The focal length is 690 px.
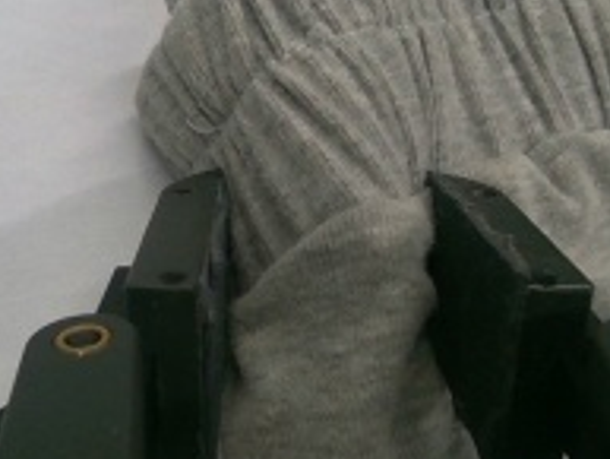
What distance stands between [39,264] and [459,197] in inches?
2.46

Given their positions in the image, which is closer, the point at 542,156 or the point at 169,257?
the point at 169,257

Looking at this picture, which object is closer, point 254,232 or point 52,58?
point 254,232

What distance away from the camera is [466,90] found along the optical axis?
104 mm

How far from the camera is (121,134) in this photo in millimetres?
119

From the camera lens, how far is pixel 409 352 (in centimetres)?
8.8

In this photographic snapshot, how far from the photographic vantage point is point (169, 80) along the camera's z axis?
0.323 feet

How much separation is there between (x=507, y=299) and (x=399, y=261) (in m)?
0.01

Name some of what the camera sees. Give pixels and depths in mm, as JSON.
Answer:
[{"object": "grey cloth", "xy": [535, 45], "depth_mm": 108}]

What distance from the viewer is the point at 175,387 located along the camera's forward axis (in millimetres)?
72

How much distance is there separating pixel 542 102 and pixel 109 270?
0.234 ft

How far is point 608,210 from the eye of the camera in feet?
0.34

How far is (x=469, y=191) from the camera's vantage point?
0.09 metres

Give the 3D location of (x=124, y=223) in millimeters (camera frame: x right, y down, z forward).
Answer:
(-30, -1, 111)

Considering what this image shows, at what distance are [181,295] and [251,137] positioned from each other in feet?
0.10

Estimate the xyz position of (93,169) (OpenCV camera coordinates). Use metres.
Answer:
(-0.036, -0.010, 0.113)

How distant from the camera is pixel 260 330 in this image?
0.290 ft
